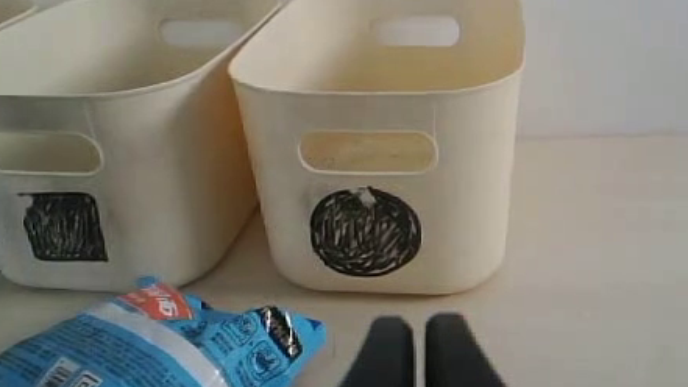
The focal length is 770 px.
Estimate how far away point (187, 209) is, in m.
0.483
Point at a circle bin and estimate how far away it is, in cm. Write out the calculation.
Pixel: (354, 131)
Edges: (247, 140), (514, 140)
Apparent size = 514 − 247 = 267 px
True size ≈ 15.7 cm
Distance = focal length × true size / apparent size = 770 × 15.7 / 267 = 45.3 cm
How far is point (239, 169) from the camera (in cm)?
53.6
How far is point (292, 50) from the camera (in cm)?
56.9
